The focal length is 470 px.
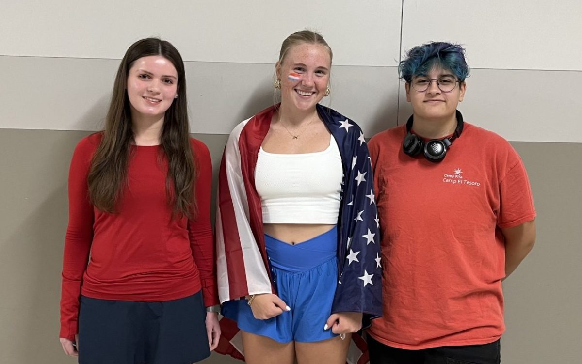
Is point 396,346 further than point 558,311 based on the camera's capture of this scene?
No

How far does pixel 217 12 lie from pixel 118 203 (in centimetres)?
89

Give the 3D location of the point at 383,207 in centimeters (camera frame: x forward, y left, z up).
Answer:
(165, -33, -9)

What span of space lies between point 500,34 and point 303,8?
0.81 m

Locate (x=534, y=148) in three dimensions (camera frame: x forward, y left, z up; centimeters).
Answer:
(195, -101, 14)

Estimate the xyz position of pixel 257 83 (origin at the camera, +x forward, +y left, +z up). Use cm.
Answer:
(194, 14, 40)

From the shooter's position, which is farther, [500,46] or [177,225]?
[500,46]

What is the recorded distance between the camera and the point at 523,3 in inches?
75.1

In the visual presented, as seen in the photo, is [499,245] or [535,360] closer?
[499,245]

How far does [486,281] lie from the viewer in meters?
1.58

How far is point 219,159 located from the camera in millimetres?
1973

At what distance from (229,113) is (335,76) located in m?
0.46

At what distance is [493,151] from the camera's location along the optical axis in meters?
1.60

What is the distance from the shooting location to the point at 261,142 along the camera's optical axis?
5.55ft

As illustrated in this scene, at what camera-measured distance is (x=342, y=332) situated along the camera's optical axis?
154 cm

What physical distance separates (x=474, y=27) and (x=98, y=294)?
1740mm

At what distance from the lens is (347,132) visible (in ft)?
5.50

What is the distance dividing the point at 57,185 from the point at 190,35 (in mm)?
842

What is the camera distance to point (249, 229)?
163cm

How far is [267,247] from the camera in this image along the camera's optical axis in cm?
165

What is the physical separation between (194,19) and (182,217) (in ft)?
2.77
